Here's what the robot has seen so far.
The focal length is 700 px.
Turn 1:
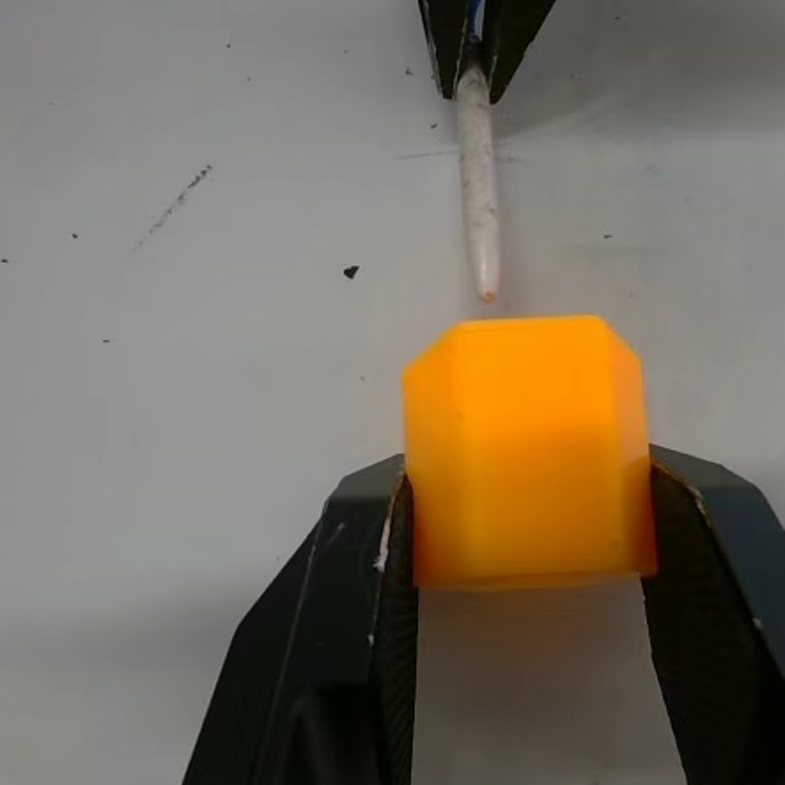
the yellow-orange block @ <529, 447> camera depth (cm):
8.0
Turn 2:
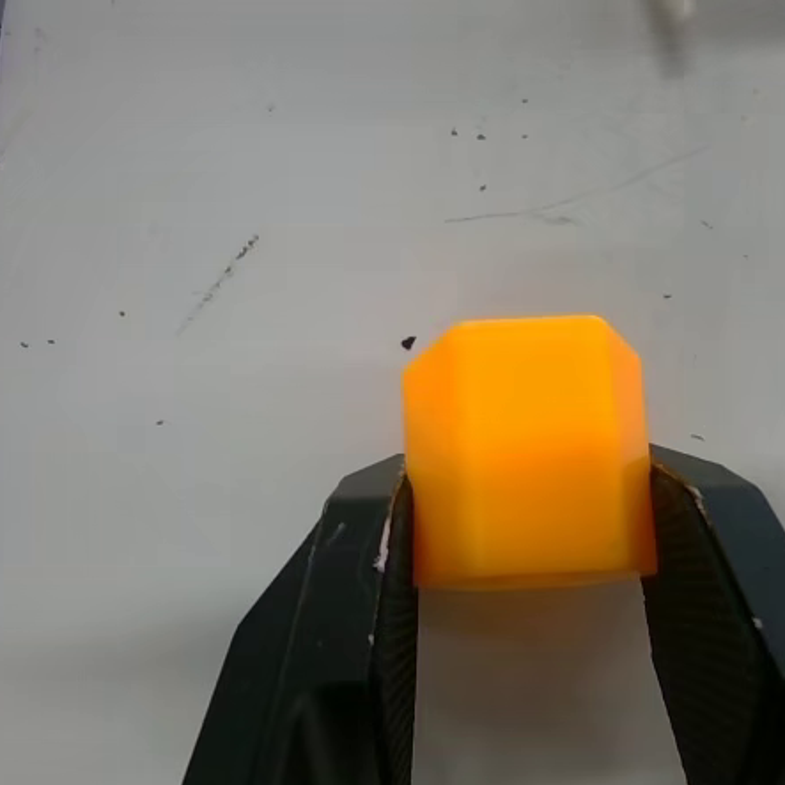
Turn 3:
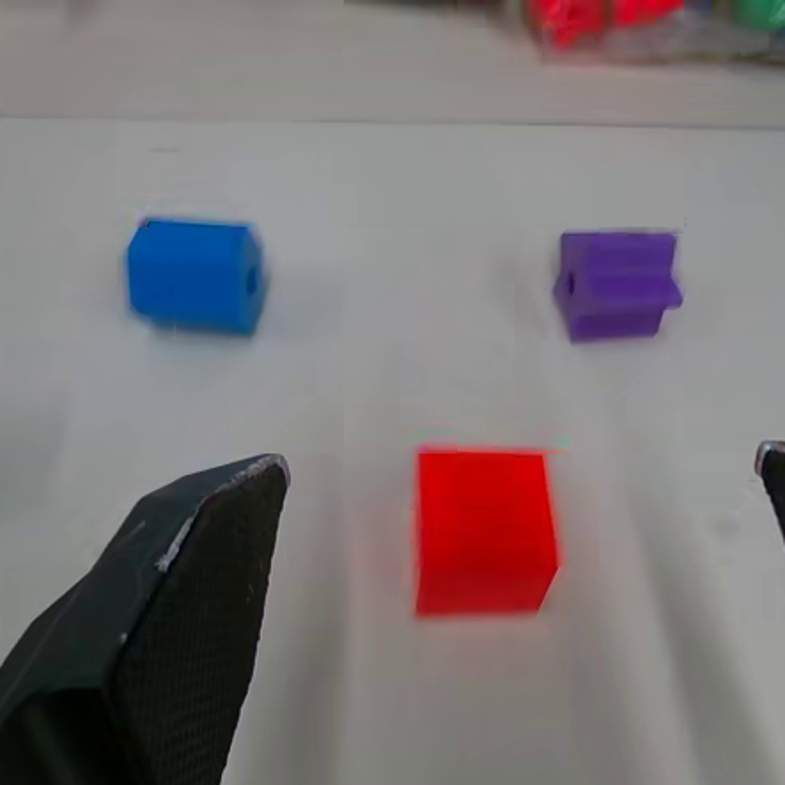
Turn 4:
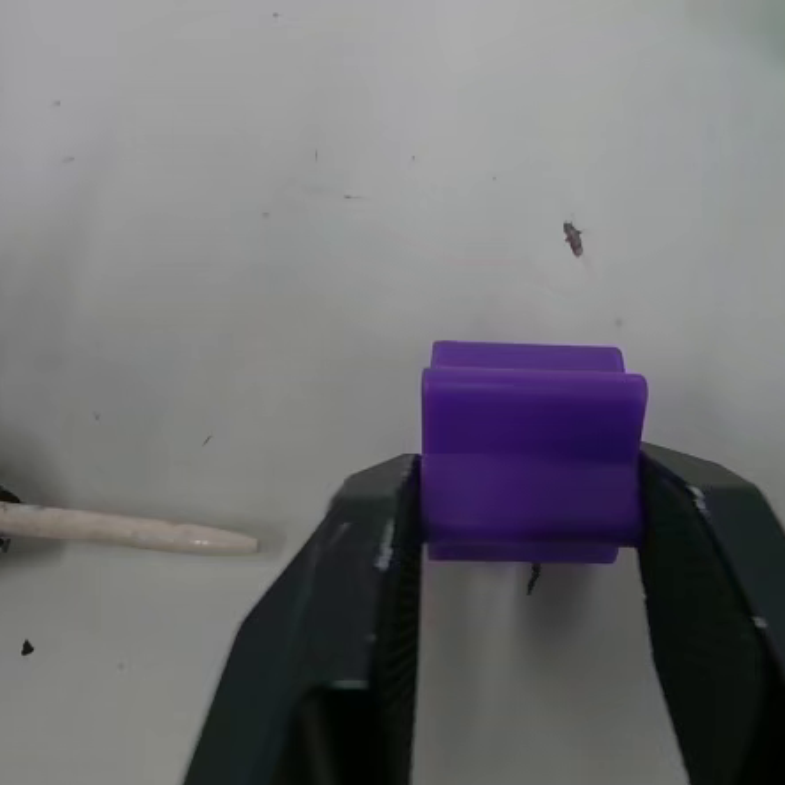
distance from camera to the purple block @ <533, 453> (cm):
9.0
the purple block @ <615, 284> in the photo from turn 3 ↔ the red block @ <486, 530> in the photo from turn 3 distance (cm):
9.8
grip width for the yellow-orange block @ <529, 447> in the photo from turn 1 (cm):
3.0
